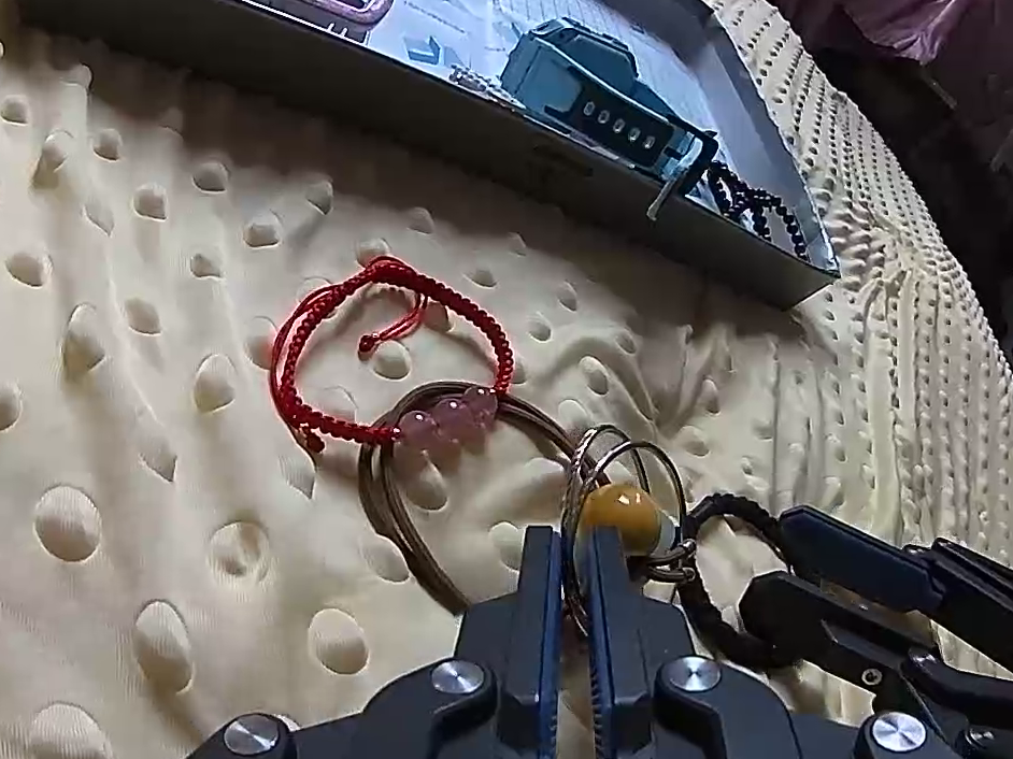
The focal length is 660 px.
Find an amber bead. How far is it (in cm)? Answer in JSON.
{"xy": [622, 506], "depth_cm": 13.1}
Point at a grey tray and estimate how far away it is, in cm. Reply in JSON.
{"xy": [365, 60], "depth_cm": 15.6}
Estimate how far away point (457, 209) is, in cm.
18.4
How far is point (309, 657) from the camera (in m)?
0.086
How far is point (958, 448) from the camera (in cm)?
35.8
